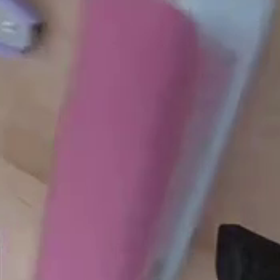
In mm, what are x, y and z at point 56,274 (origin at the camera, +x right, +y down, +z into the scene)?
(-26, 41, 156)

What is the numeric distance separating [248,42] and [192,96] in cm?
6.5

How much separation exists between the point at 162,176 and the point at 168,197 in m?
0.01

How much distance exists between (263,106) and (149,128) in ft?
0.24

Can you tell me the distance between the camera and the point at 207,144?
0.637 feet

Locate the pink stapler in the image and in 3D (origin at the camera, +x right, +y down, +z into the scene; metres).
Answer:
(127, 173), at (-0.004, 0.008, 0.128)

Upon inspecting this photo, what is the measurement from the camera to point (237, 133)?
19.1 centimetres

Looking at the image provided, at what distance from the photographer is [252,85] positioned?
0.606 ft

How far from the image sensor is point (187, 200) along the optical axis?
198 millimetres

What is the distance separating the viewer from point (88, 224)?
0.14 m

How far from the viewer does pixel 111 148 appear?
12.7cm

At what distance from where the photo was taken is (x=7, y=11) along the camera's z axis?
0.663 feet

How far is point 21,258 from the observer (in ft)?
0.82

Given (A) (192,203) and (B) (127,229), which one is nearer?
(B) (127,229)

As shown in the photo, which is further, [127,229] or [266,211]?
[266,211]

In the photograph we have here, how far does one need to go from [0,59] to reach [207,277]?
127mm

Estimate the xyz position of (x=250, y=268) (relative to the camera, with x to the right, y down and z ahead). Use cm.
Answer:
(1.9, 2.2, 9.3)
